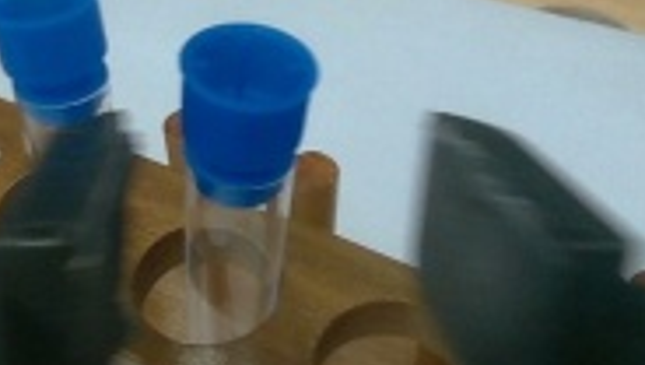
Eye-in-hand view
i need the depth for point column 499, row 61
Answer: About 288 mm
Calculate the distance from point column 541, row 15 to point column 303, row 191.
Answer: About 197 mm
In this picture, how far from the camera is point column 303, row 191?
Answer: About 145 mm
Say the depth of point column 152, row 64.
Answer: About 288 mm
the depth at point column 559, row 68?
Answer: About 286 mm
